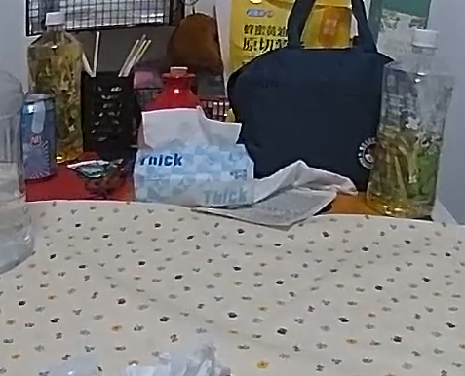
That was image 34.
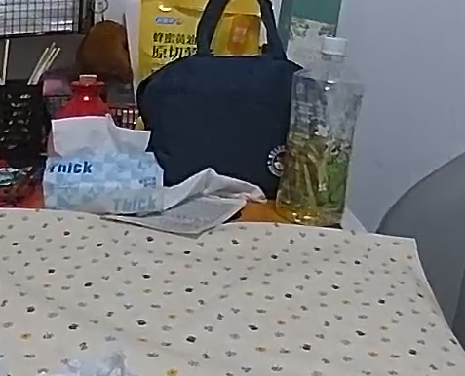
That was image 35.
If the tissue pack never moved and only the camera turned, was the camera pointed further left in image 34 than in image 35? Yes
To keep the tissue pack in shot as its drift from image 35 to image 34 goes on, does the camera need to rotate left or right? Right
